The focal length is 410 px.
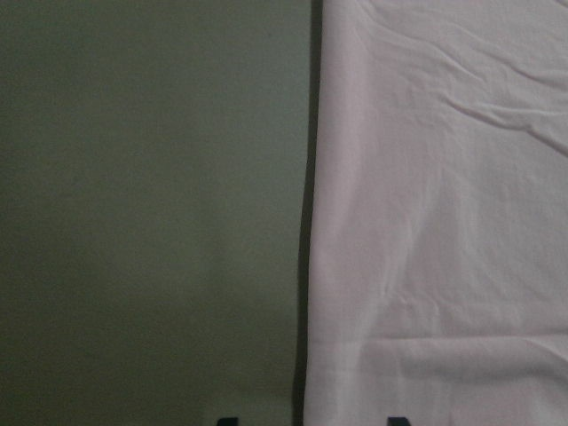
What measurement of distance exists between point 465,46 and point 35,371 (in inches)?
10.46

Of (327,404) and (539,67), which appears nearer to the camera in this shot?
(327,404)

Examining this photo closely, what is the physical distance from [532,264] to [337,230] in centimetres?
11.4

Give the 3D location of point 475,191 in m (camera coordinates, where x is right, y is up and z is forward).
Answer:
(0.102, 0.013, 0.221)

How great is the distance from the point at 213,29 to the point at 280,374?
16.4 centimetres

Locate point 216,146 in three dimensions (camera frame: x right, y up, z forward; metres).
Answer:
(-0.031, 0.032, 0.190)

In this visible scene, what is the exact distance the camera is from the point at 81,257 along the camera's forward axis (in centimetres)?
16.7

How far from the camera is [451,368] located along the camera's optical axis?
0.648 feet

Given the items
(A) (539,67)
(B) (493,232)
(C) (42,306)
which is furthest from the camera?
(A) (539,67)

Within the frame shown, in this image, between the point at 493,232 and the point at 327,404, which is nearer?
the point at 327,404

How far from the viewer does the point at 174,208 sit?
180 millimetres

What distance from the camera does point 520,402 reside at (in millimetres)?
204

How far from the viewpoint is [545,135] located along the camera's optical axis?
0.241 meters

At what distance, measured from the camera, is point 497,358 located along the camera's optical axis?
0.204 meters

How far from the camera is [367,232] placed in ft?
0.654

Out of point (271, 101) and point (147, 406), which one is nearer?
point (147, 406)

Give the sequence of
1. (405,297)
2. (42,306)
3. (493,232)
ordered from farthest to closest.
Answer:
(493,232) → (405,297) → (42,306)

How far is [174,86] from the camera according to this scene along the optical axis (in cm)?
19.0

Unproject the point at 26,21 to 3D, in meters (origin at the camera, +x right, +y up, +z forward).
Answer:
(-0.112, 0.084, 0.178)

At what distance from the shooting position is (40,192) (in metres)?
0.167

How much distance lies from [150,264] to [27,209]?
53 millimetres

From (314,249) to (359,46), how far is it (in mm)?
111

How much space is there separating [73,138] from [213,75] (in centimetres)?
6.9
